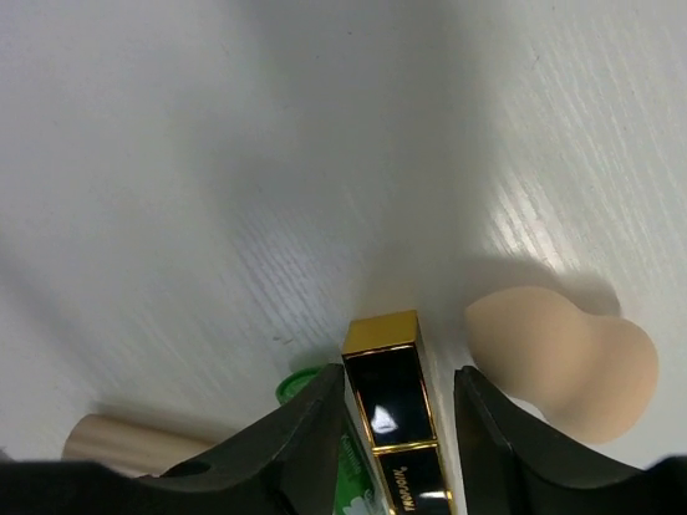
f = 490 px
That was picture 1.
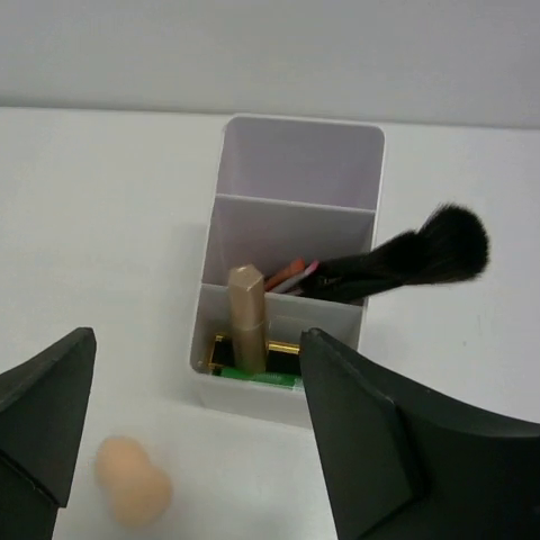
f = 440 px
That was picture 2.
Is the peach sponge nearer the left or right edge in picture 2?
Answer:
Left
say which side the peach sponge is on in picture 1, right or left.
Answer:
Right
